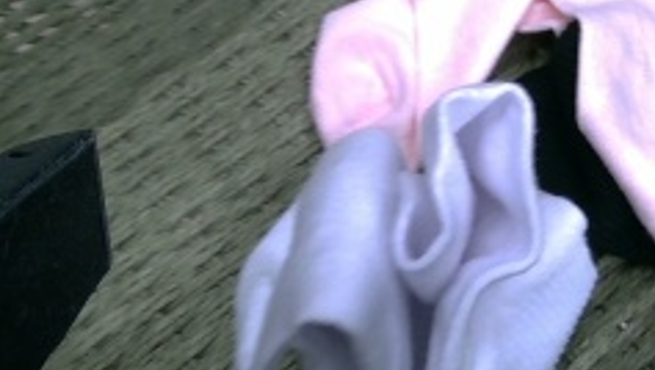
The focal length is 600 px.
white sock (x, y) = <435, 288>
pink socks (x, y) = <628, 51>
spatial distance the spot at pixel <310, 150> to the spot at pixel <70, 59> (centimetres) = 10.6
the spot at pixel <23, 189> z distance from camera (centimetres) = 7.5
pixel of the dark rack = No dark rack in view
